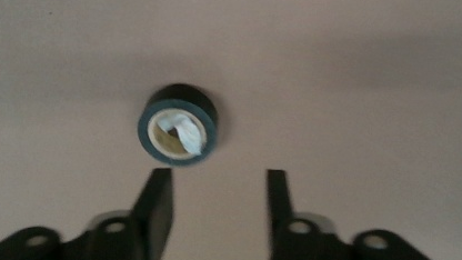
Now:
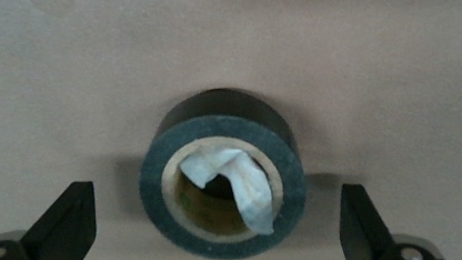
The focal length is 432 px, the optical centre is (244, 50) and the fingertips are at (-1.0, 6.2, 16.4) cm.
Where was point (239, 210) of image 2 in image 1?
[182, 143]
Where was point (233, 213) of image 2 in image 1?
[181, 147]
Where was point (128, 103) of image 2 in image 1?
[131, 89]
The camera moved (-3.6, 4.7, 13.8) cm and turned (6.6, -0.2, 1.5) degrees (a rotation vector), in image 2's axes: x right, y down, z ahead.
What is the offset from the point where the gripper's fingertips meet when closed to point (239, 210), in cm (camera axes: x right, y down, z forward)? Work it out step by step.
Match in image 1: (182, 143)
Lens distortion: small
Without the rotation = (182, 143) rotated by (-6.6, 0.2, -1.5) degrees = (185, 198)
Shift in x = 185 - 239 = -54 px
Pixels from centre = 185 - 244 = -59 px
Depth = (focal length · move right - pixels from centre · move ahead) / shift = (432 · (-3.6) - (-59) · 13.8) / (-54) = (-1555.2 - (-814.2)) / (-54) = -741 / (-54) = 13.7 cm
Right of the camera = (x - centre x) · depth / focal length = (239 - 244) · 13.7 / 432 = -0.2 cm
Down from the camera = (y - centre y) · depth / focal length = (210 - 50) · 13.7 / 432 = 5.1 cm
From the fingertips = (right, down, depth) - fingertips = (-0.2, 5.1, 13.7) - (-1.0, 6.2, 16.4) = (0.8, -1.1, -2.7) cm
Would the fingertips close on that exact spot? maybe
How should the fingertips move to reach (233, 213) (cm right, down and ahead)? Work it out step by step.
Match in image 1: (181, 147)
Lens distortion: small
Without the rotation = (181, 147) rotated by (-6.6, 0.2, -1.5) degrees = (184, 203)
Shift in x = 184 - 233 = -49 px
Pixels from centre = 184 - 244 = -60 px
Depth = (focal length · move right - pixels from centre · move ahead) / shift = (432 · (-3.6) - (-60) · 13.8) / (-49) = (-1555.2 - (-828)) / (-49) = -727.2 / (-49) = 14.8 cm
Right of the camera = (x - centre x) · depth / focal length = (233 - 244) · 14.8 / 432 = -0.4 cm
Down from the camera = (y - centre y) · depth / focal length = (213 - 50) · 14.8 / 432 = 5.6 cm
From the fingertips = (right, down, depth) - fingertips = (-0.4, 5.6, 14.8) - (-1.0, 6.2, 16.4) = (0.6, -0.6, -1.6) cm
Would the fingertips close on that exact spot? yes
